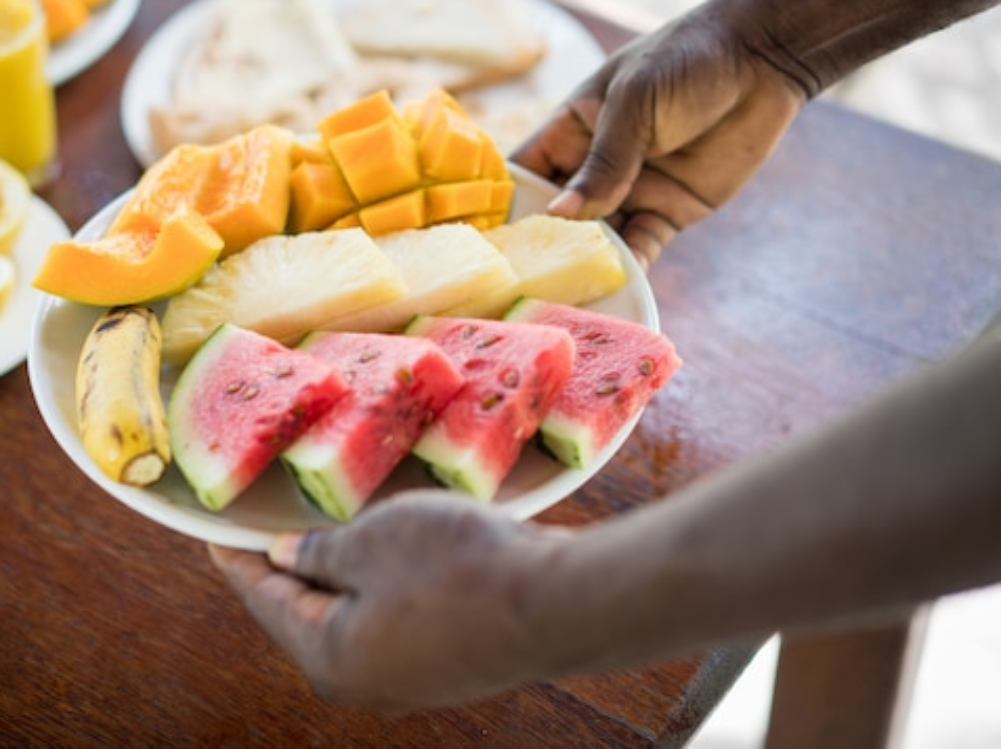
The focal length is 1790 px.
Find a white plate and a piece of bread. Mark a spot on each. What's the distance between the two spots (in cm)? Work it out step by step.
White plate: pixel (280, 487), depth: about 67.8 cm
Piece of bread: pixel (448, 26), depth: about 102.4 cm
Gap in the image plane: about 24.5 cm
Depth gap = 102.4 - 67.8 = 34.6 cm
Straight-line distance = sqrt(gap in the image plane^2 + depth gap^2) = sqrt(24.5^2 + 34.6^2) = 42.4 cm
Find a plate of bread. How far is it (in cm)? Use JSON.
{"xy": [349, 51], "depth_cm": 102.7}
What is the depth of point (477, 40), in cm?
100.4
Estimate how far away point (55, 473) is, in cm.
79.1
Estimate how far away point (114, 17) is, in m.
1.034
